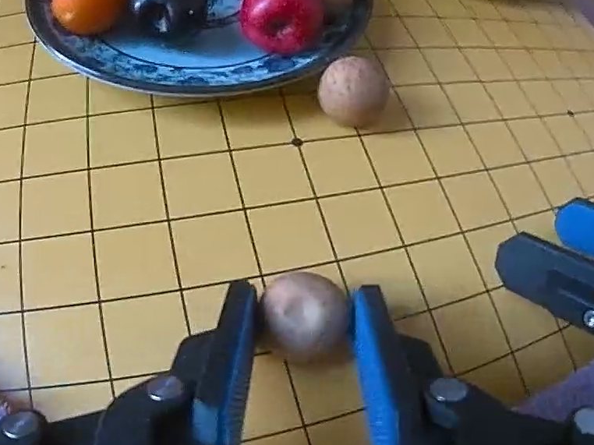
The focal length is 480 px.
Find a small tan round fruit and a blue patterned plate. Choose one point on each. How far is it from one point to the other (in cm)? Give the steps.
Small tan round fruit: pixel (304, 316), depth ≈ 11.0 cm
Blue patterned plate: pixel (86, 55), depth ≈ 15.6 cm
Offset across the image ≈ 10.9 cm
Depth offset = 15.6 - 11.0 = 4.6 cm
Distance = √(offset across the image² + depth offset²) = √(10.9² + 4.6²) = 11.8 cm
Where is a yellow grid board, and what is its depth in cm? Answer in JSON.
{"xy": [179, 203], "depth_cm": 14.3}
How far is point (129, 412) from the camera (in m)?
0.069
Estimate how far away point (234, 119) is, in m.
0.165
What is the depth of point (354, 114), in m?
0.160
